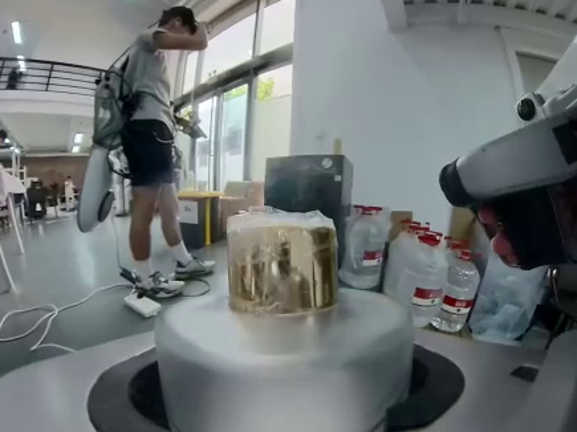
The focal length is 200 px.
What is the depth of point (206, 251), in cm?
180.7
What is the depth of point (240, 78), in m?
2.890
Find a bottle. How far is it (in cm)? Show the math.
Location: (360, 272)
Opposite edges: (346, 243), (384, 251)
Size in pixels = sqrt((384 - 346)**2 + (251 - 243)**2) = 39 px
Real size ~ 25.1 cm
Depth = focal length * real size / size in pixels = 200 * 25.1 / 39 = 128.7 cm
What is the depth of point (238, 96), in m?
3.021
